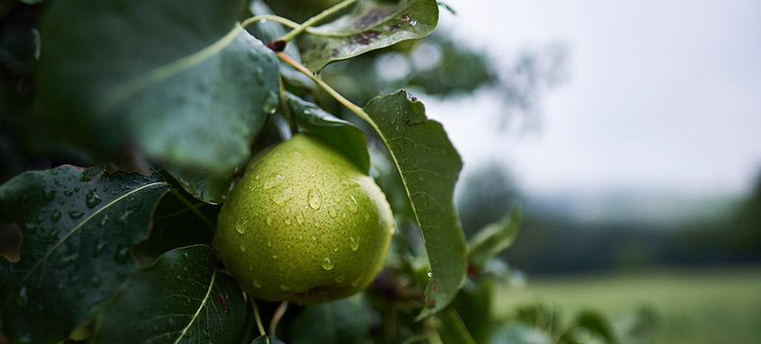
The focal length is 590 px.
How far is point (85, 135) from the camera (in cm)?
13.7
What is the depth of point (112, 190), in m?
0.195
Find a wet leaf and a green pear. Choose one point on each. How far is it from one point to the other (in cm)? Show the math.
Wet leaf: at (426, 188), depth ≈ 21.1 cm
Green pear: at (304, 224), depth ≈ 19.9 cm
Difference across the image ≈ 4.3 cm
Depth difference = 21.1 − 19.9 = 1.2 cm
Total distance = √(difference across the image² + depth difference²) = √(4.3² + 1.2²) = 4.5 cm
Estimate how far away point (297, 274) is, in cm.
20.3
